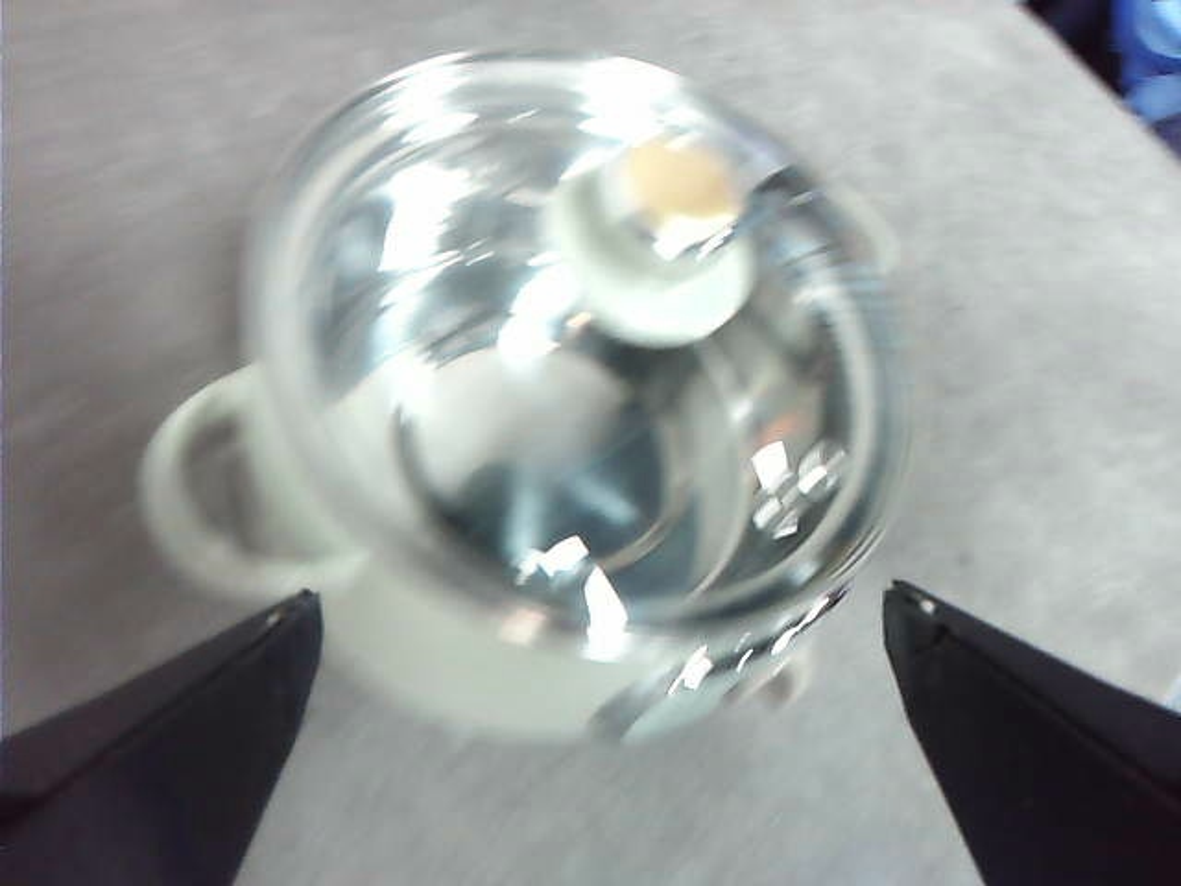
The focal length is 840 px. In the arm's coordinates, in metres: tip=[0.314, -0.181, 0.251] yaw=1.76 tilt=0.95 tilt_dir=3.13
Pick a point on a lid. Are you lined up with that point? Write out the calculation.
Lid: at (654, 423)
Going straight down, the gripper lands at: (437, 832)
Offset right in the image ≈ 0.086 m
Offset up in the image ≈ 0.187 m
Image right, in the arm's axes = (cos(yaw), sin(yaw)) = (cos(1.76), sin(1.76)) = (-0.188, 0.982)
Image up, in the arm's axes = (-sin(yaw), cos(yaw)) = (-0.982, -0.188)
Move = offset right × image right + offset up × image up = 0.086 × (-0.188, 0.982) + 0.187 × (-0.982, -0.188) = (-0.200, 0.049) m
Goal = tip + move = (0.314, -0.181) + (-0.200, 0.049) = (0.114, -0.132) m
Length of the move = √((-0.200)² + 0.049²) = 0.206 m
Lined up (within 0.02 m)? 0.206 ≥ 0.02, so no
